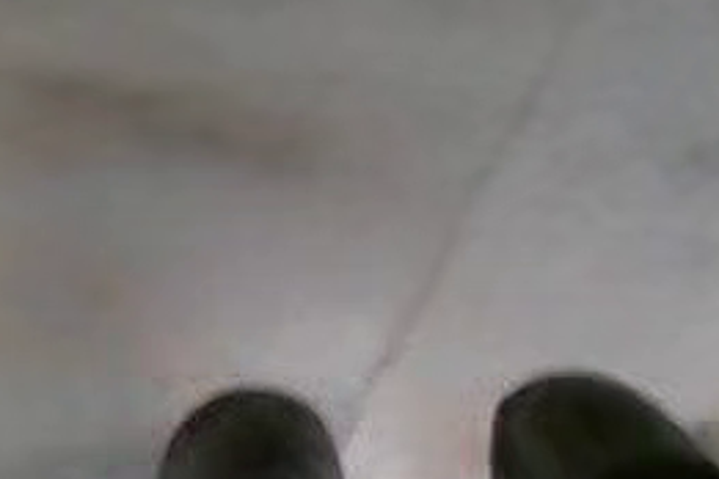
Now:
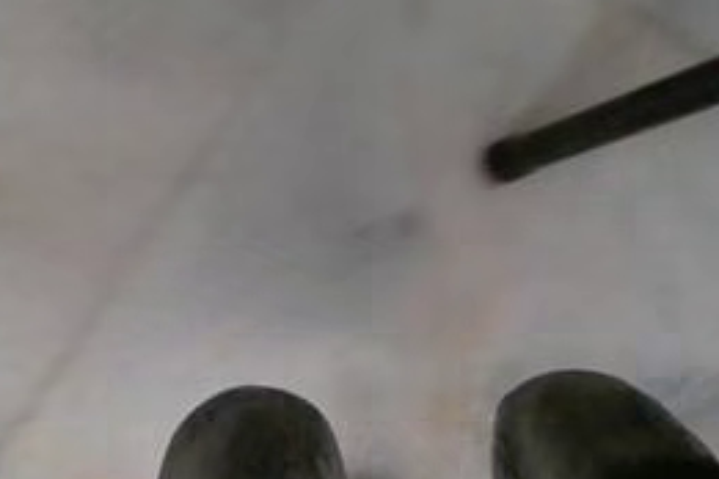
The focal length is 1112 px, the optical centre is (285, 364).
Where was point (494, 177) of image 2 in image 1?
out of view
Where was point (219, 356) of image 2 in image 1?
[563, 287]
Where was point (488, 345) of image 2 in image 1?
out of view
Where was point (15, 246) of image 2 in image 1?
[352, 193]
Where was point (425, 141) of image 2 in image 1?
out of view
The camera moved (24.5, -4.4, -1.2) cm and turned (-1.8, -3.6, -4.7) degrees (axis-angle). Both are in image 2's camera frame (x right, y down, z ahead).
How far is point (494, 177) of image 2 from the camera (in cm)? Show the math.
In image 1: out of view, so can't triangulate
Depth: about 63.6 cm
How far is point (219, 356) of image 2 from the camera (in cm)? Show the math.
In image 1: (563, 287)
Lens distortion: small
With the camera's turn undone = (563, 287) rotated by (1.8, 3.6, 4.7) degrees = (646, 277)
Parallax in x = 646 - 219 = 427 px
Pixels from centre = 646 - 285 = 361 px
Depth = (focal length * move right - pixels from centre * move ahead) / parallax = (1112 * 24.5 - 361 * (-1.2)) / 427 = (27244 - (-433.2)) / 427 = 27677.2 / 427 = 64.8 cm
